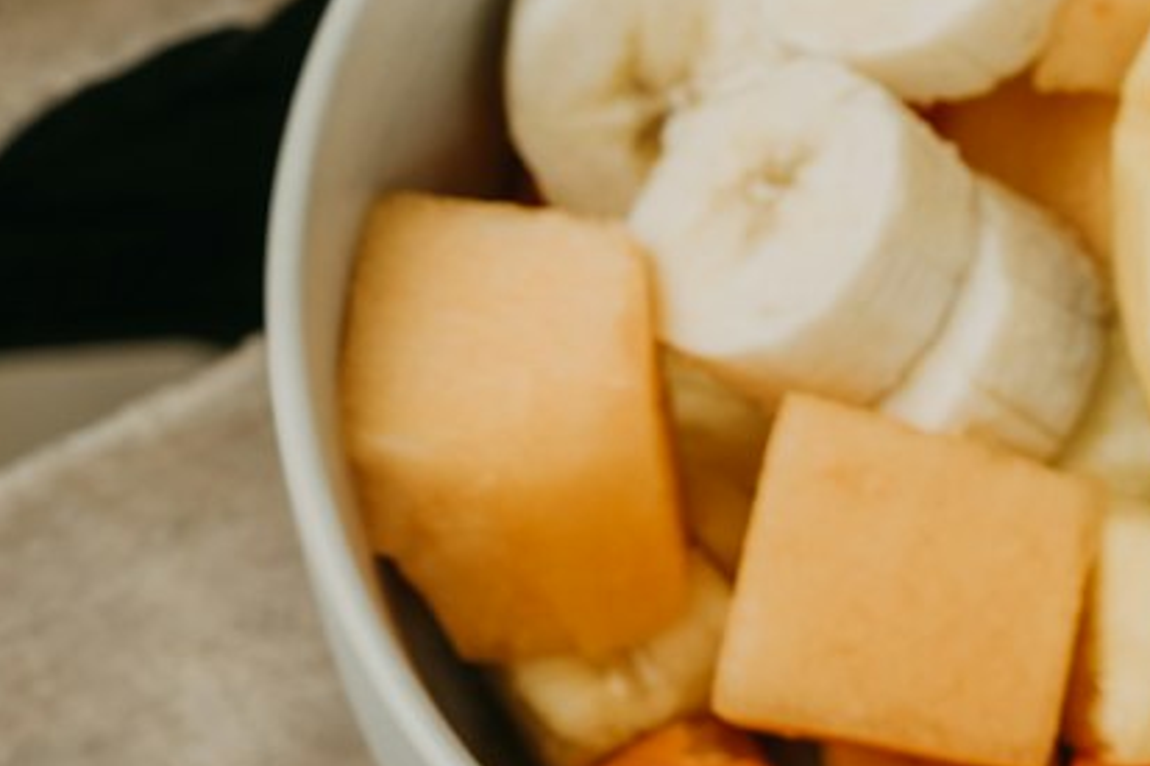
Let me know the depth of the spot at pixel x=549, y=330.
About 51.3 centimeters
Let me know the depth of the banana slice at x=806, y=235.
About 50.7 centimeters
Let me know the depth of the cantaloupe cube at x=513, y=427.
About 50.8 centimeters
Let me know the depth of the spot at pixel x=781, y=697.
About 50.1 centimeters
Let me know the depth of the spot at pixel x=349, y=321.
About 52.1 centimeters
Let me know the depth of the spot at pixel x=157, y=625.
About 56.1 centimeters
